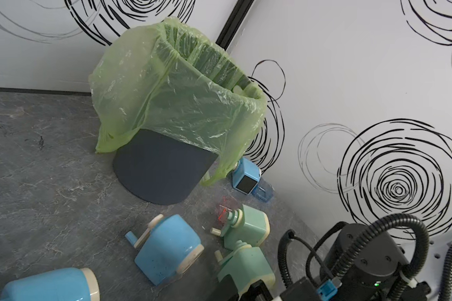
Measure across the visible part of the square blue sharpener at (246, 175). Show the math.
Actual size ≈ 7.7 cm
Edges: (239, 190), (253, 163)
Size in the image = √((253 - 239)² + (190 - 163)²) = 30 px
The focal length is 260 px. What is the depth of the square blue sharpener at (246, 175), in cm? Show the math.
Depth = focal length × actual size / size in the image = 260 × 7.7 / 30 = 66.7 cm
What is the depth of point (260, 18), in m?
0.80
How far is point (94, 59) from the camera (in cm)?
58.8
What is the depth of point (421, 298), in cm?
29.3
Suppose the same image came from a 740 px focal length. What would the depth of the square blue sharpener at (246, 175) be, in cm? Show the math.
Depth = focal length × actual size / size in the image = 740 × 7.7 / 30 = 189.9 cm
